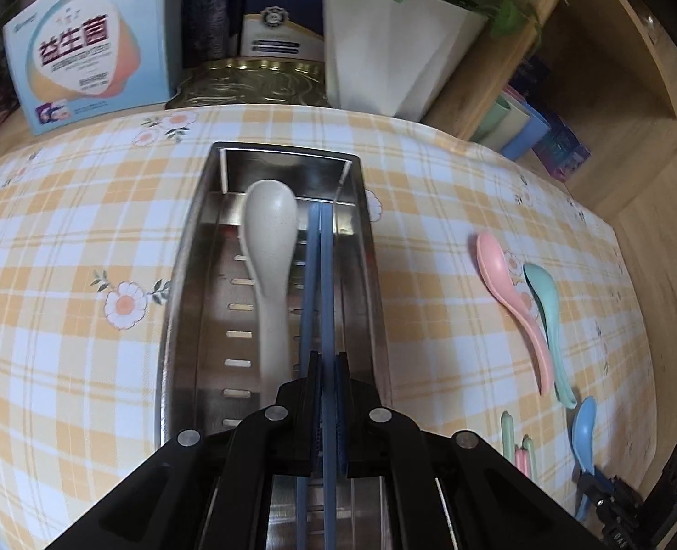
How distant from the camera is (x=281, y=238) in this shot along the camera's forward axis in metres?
0.163

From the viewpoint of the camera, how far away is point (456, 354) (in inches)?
6.87

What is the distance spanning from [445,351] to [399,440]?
0.122m

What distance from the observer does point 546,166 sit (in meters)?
0.473

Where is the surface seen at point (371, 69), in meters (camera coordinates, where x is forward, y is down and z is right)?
(0.229, -0.208, 0.036)

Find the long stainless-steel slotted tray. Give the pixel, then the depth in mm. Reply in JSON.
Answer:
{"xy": [182, 275], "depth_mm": 112}

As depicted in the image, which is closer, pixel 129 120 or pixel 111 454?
pixel 111 454

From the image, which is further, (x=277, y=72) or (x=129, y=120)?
(x=277, y=72)

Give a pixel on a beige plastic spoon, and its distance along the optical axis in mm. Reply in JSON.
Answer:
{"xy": [270, 257], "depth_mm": 158}

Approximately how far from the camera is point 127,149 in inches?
7.40

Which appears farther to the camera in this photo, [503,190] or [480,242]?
[503,190]

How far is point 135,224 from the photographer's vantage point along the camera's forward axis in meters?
0.158

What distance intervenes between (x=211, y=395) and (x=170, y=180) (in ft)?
0.531

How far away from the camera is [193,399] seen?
11.8 cm

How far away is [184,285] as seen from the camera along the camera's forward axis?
0.113m

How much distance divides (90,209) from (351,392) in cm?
22.8

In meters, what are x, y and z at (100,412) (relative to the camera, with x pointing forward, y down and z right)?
(0.100, 0.075, -0.132)

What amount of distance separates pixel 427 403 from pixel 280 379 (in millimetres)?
89

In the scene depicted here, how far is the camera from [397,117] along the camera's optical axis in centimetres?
28.7
